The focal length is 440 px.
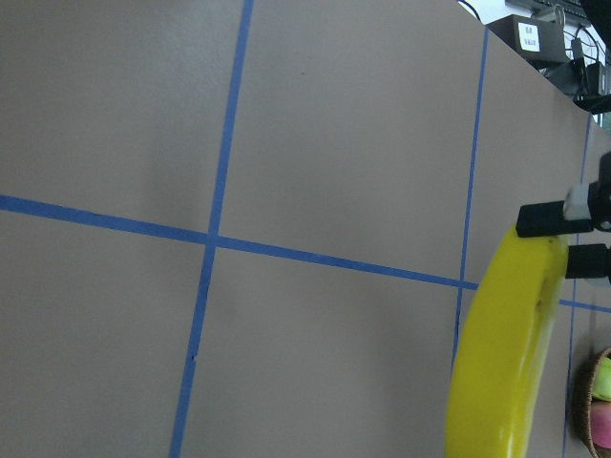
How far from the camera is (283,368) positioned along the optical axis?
43.6cm

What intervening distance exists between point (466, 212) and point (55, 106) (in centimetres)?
52.5

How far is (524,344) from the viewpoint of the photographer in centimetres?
22.1

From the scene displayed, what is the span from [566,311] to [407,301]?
19.15 inches

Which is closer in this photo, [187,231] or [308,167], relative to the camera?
[187,231]

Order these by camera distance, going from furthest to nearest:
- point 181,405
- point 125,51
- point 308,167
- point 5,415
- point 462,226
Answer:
1. point 462,226
2. point 308,167
3. point 181,405
4. point 125,51
5. point 5,415

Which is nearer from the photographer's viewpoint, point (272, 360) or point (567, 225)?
point (567, 225)

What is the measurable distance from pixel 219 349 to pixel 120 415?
0.092 m

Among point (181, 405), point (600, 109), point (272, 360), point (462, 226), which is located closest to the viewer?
point (181, 405)

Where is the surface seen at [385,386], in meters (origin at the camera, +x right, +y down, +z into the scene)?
(0.095, 0.186, 0.528)

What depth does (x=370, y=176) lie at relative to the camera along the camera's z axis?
516 mm

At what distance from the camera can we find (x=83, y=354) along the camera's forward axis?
325 mm

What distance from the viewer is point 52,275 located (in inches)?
12.34

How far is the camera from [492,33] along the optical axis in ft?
2.242

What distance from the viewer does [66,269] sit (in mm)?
319

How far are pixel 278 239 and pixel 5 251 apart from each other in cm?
22.2

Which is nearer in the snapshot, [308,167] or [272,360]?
[272,360]

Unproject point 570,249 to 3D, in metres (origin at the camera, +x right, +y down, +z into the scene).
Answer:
(0.157, 0.011, 0.262)

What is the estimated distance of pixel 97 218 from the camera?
1.088 feet

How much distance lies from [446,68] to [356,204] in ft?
0.857

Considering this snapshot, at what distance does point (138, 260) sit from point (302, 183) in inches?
7.06

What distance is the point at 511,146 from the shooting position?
721mm

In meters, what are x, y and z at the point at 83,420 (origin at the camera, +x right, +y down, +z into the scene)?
(-0.163, 0.139, 0.325)
